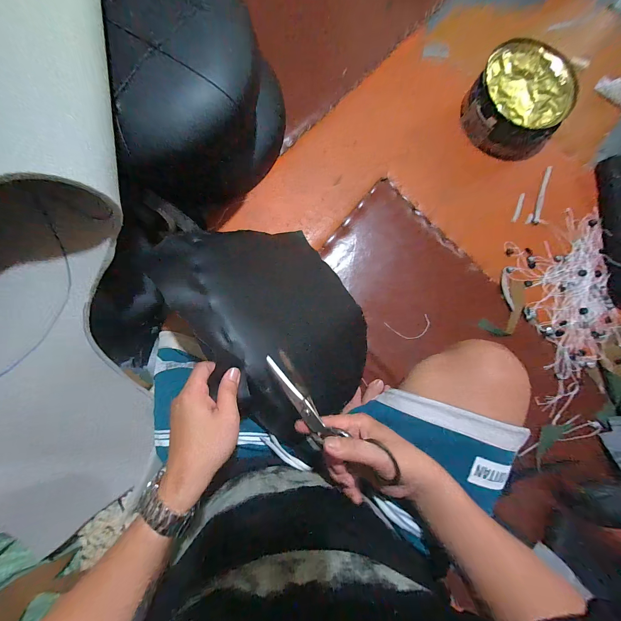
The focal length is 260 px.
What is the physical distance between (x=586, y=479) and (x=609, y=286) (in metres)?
0.511

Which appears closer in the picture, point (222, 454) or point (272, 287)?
point (222, 454)

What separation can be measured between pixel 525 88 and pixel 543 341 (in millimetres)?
683

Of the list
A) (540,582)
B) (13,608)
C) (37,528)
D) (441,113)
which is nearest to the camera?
(540,582)

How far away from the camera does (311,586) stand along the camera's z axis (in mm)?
235

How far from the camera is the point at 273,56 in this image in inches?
28.37

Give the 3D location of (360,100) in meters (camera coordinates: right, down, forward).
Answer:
(0.141, -0.593, 0.747)

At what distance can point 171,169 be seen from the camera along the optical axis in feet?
1.915

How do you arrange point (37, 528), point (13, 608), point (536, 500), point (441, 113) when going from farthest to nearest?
point (441, 113), point (536, 500), point (37, 528), point (13, 608)

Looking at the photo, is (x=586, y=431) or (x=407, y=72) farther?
(x=407, y=72)

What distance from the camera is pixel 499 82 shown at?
27.85 inches

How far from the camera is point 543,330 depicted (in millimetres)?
720

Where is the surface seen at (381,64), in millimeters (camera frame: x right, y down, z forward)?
(200, -696, 748)

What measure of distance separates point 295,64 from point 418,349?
2.790ft

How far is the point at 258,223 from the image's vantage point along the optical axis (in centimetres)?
68.7

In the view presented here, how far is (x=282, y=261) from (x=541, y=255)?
2.346ft

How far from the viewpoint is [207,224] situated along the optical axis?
2.220 feet

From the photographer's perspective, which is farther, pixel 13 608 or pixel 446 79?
pixel 446 79

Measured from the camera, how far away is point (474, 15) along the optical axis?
80.0cm

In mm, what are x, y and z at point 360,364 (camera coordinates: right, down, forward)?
(110, 118, 576)

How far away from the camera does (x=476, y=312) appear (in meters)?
0.696

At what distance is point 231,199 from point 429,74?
27.25 inches

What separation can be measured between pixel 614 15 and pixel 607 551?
149.9 cm
